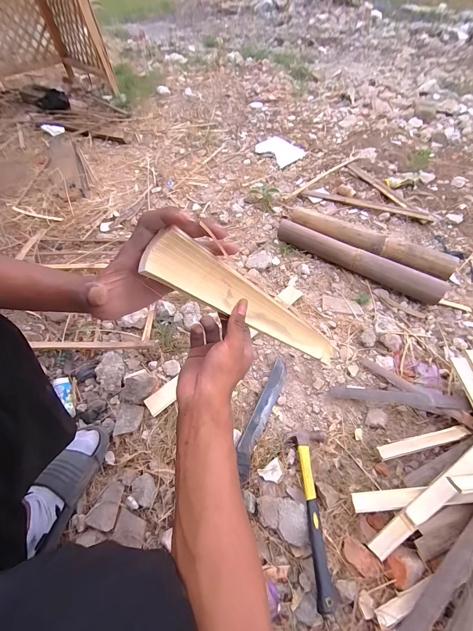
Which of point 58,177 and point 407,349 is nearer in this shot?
point 407,349

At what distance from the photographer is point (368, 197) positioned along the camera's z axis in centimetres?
115.1

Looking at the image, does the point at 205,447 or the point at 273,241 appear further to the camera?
the point at 273,241

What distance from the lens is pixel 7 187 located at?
1.357 meters

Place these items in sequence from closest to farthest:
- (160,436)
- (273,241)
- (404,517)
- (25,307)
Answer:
(25,307) < (404,517) < (160,436) < (273,241)

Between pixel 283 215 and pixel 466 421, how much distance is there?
2.869 feet

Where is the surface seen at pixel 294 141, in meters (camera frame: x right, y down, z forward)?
(0.331, -0.996, 1.547)

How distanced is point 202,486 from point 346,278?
2.672ft

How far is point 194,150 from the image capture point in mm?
1515

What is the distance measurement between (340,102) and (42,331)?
2268mm

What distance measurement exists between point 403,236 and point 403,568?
38.72 inches

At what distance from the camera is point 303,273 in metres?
0.904

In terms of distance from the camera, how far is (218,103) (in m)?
2.026

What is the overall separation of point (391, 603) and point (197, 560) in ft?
1.442

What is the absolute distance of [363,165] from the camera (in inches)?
51.84

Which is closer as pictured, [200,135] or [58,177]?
[58,177]

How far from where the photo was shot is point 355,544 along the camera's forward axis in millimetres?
471

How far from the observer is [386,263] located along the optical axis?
0.824m

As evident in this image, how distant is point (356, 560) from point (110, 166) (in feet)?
5.882

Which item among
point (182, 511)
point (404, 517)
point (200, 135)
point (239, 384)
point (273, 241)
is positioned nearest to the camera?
point (182, 511)

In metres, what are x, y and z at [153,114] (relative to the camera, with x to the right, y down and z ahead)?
(-0.606, -1.461, 1.972)

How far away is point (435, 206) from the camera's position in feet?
3.680

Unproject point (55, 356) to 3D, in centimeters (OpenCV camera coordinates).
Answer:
(-47.0, 10.5, 70.1)
